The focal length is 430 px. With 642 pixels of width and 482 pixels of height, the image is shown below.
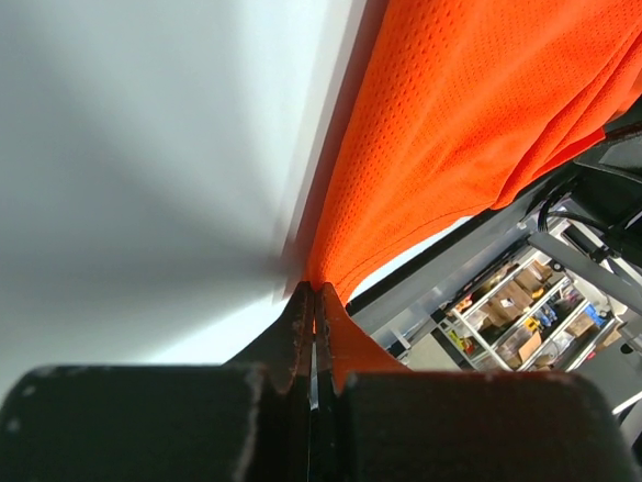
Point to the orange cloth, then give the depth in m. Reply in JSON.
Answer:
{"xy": [480, 105], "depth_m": 0.134}

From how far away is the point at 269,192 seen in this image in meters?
0.099

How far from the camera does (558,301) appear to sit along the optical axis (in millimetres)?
4108

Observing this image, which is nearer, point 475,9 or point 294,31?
point 294,31

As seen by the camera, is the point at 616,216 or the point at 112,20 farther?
the point at 616,216

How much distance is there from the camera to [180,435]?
0.103 ft

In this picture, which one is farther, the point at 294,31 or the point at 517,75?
the point at 517,75

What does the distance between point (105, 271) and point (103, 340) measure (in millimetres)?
27

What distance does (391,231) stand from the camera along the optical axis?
0.164m

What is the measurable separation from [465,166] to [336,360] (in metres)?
0.113

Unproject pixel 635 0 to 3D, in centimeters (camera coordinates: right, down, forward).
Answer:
(10.3, -7.9, 14.0)

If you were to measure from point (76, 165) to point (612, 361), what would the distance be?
1199mm

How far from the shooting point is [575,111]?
18.7cm

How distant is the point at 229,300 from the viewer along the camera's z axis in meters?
0.131

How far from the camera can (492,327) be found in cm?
415.9

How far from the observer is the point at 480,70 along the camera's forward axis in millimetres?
116

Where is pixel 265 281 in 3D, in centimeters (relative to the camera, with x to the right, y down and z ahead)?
(-1.8, 1.3, 13.7)

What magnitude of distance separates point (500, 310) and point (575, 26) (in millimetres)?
4480
